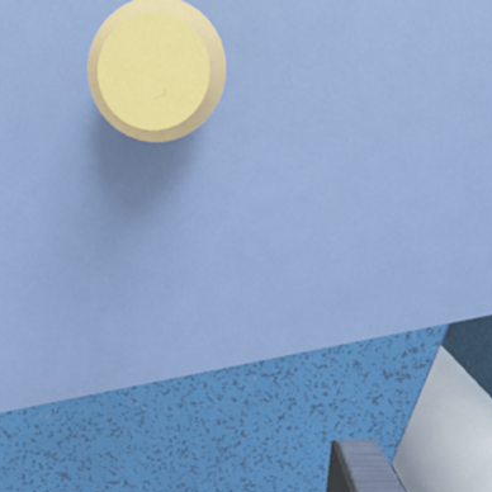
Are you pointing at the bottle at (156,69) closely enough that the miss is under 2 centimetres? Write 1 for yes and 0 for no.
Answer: 0
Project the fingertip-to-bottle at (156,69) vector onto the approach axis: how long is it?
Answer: Roughly 11.0 centimetres
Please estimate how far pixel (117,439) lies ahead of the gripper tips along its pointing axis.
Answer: Roughly 19.9 centimetres
